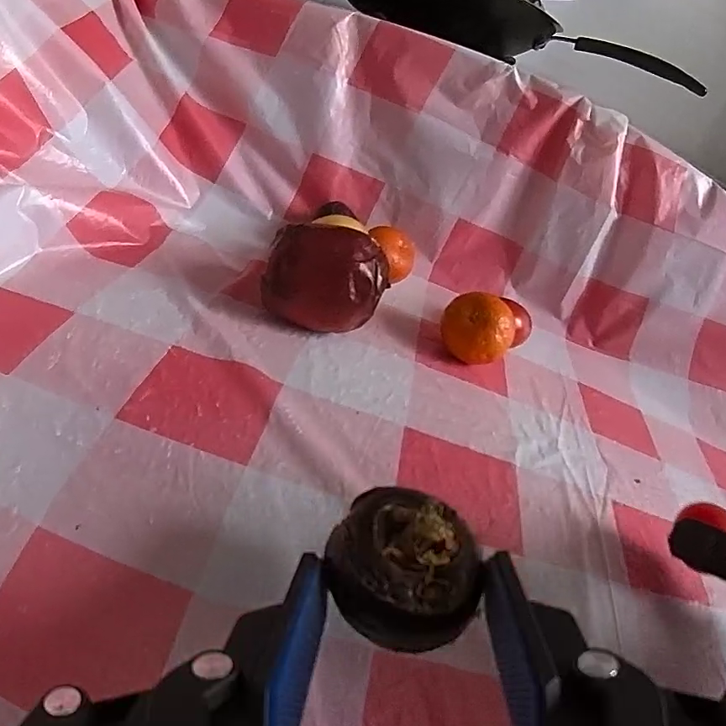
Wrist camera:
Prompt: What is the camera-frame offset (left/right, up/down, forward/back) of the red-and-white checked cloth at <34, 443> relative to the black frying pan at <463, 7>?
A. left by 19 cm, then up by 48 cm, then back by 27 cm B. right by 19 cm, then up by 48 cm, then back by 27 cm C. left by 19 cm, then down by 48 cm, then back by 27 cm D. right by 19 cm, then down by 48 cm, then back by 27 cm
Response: C.

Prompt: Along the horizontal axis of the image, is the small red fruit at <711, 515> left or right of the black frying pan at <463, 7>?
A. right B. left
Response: A.

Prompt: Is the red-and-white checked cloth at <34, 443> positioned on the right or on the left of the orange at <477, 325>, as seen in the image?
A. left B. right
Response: A.

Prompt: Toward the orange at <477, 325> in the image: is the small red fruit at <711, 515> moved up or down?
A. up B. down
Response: A.

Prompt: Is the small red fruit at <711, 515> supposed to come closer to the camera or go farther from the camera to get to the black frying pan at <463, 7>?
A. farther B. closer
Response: A.

